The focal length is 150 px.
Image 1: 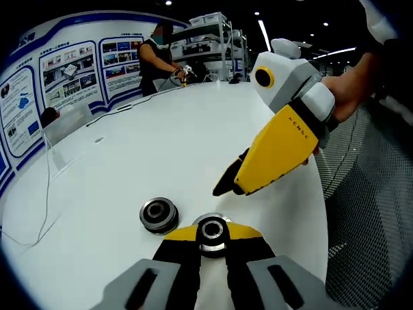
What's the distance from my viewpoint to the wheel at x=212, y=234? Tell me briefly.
Somewhere near 12.1 cm.
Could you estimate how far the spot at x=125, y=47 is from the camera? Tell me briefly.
Depth: 167.5 cm.
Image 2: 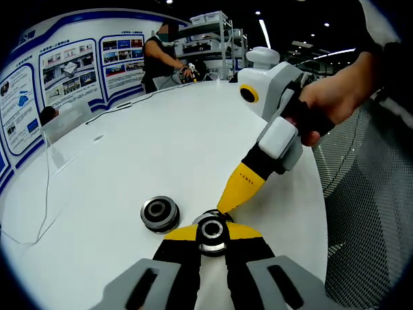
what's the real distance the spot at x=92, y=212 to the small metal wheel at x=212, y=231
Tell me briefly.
Somewhere around 18.2 cm.
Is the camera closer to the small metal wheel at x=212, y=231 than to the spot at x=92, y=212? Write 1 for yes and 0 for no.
1
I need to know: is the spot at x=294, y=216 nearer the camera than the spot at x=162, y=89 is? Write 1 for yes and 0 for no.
1
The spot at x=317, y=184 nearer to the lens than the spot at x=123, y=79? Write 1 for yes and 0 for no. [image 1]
1
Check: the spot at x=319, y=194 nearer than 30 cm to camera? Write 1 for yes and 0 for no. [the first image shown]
1
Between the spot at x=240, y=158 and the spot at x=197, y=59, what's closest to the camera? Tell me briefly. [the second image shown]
The spot at x=240, y=158, I think.
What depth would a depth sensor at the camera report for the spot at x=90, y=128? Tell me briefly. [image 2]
Looks like 55.2 cm.
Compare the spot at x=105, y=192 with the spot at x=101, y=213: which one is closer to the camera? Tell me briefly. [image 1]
Closer: the spot at x=101, y=213
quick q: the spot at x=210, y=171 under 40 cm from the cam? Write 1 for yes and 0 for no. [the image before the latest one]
1
